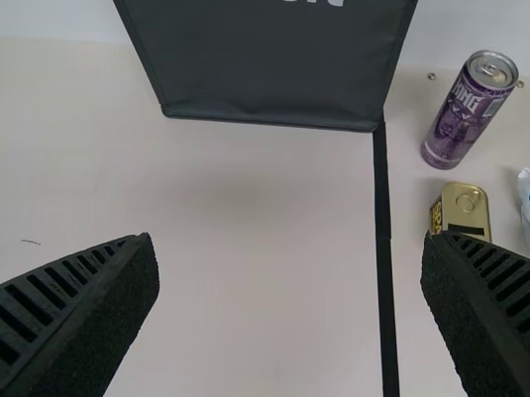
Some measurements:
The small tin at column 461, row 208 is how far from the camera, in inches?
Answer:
17.7 in
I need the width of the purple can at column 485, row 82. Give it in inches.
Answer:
2.1 in
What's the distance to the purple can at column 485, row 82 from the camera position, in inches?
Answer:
15.4 in
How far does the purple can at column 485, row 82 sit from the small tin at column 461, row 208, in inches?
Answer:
5.5 in
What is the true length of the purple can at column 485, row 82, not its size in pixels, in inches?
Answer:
6.1 in
